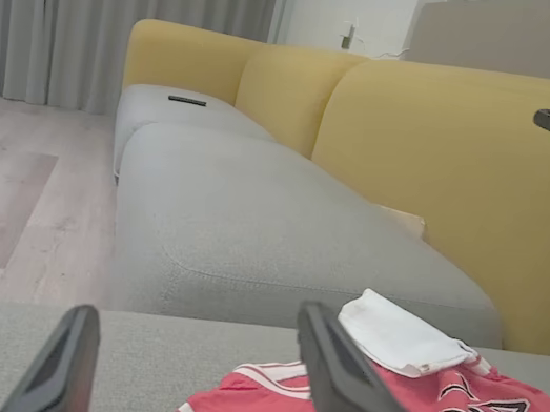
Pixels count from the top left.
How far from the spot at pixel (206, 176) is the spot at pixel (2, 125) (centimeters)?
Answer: 209.9 cm
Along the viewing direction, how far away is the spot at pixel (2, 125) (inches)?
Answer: 103.1 in
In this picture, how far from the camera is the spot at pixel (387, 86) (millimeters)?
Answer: 1439 mm
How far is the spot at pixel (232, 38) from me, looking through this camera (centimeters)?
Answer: 293.9 cm
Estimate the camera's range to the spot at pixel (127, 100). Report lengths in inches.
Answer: 89.0 in
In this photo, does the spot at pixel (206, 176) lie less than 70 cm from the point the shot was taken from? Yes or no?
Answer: no
